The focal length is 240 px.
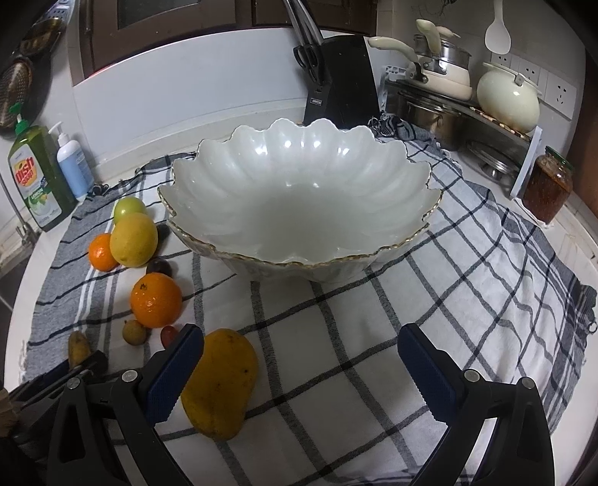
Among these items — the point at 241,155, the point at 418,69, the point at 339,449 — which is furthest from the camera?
the point at 418,69

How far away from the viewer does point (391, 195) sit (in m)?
0.262

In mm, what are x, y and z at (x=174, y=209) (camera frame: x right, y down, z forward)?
(-109, -31, 185)

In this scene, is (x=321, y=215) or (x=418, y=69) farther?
(x=418, y=69)

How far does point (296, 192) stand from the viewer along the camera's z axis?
0.965 ft

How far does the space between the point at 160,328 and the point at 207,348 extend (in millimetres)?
73

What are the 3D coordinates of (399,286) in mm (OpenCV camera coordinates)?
(92, 39, 200)

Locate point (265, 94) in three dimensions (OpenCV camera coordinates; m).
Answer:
(-0.075, -0.338, 0.459)

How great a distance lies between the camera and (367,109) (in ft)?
1.479

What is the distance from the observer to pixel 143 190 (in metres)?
0.334

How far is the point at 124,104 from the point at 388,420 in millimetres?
623

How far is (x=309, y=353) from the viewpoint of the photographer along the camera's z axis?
0.160 metres

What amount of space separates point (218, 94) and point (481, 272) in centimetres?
55.7

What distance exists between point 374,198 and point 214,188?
19.7 centimetres

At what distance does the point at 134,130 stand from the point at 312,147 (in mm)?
389

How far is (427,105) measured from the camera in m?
0.405

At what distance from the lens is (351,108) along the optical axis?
0.436 m

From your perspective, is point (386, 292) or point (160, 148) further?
point (160, 148)

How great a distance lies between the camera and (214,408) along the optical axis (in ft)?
0.349

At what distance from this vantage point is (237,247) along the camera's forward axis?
0.721 ft

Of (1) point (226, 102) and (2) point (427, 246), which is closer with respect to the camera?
(2) point (427, 246)

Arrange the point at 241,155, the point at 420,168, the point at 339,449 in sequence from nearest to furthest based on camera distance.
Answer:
the point at 339,449 < the point at 420,168 < the point at 241,155

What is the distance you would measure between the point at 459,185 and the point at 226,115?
0.479 metres
